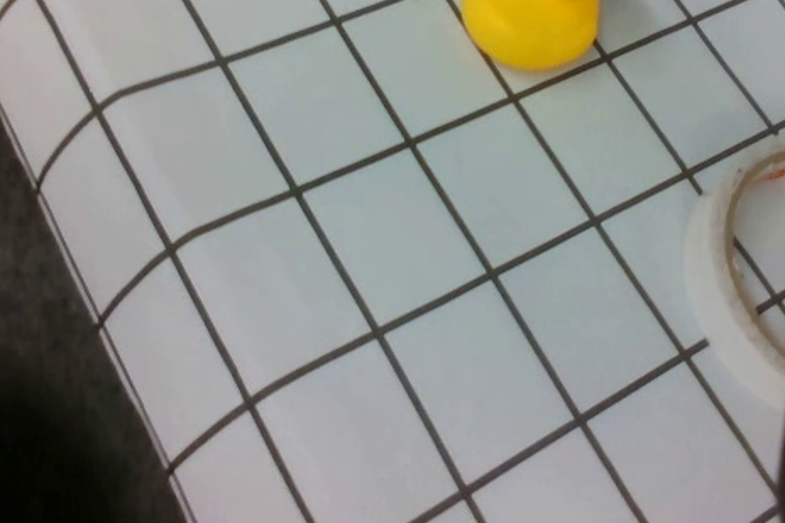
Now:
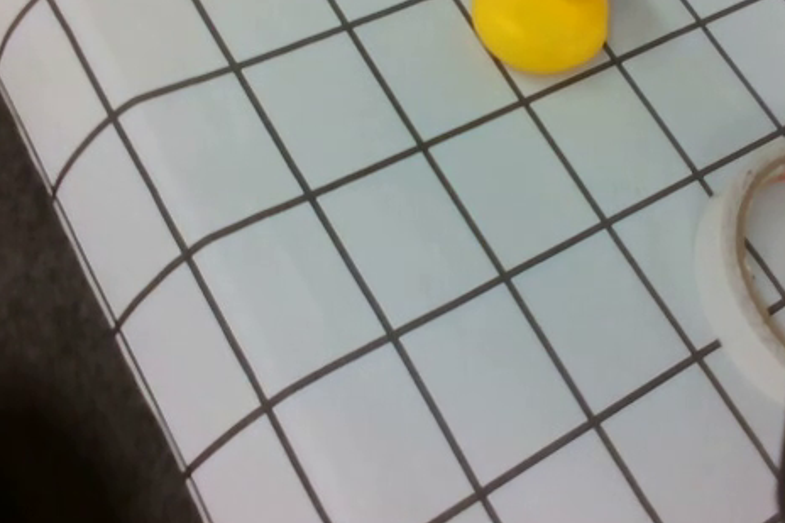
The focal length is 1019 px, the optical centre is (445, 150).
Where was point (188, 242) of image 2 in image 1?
[172, 238]
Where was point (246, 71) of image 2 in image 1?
[232, 66]
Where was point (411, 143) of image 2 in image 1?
[399, 139]
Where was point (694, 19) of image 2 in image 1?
[685, 16]
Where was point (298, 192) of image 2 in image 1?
[284, 187]
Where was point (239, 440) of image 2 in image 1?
[222, 437]
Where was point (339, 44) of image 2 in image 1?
[327, 39]
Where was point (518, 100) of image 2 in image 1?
[507, 97]
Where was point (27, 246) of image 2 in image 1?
[18, 240]
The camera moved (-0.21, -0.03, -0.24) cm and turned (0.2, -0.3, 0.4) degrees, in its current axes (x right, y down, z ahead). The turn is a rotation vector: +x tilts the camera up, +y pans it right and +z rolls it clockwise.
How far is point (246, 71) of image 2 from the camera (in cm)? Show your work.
Same point in image 1: (232, 66)
Lens distortion: small
With the camera's turn undone = (232, 66) rotated by (-0.2, 0.3, -0.4) degrees = (237, 71)
Shift in x = 237 - 246 = -9 px, too small to triangulate
Depth: about 32.0 cm
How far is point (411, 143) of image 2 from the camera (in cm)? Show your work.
Same point in image 1: (399, 139)
Lens distortion: small
With the camera's turn undone = (399, 139) rotated by (-0.2, 0.3, -0.4) degrees = (404, 143)
Shift in x = 404 - 411 = -7 px, too small to triangulate
Depth: about 32.0 cm
